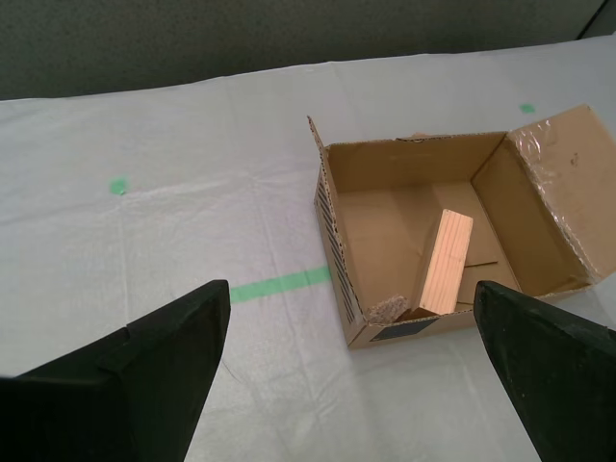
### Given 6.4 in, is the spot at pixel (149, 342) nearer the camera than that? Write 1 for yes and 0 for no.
1

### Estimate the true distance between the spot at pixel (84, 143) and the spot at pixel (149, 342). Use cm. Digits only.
54.9

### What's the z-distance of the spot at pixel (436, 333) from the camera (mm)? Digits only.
426

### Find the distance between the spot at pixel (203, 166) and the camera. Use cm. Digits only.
51.5

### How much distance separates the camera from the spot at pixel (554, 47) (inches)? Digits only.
29.3

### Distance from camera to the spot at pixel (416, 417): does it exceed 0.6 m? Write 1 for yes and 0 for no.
0

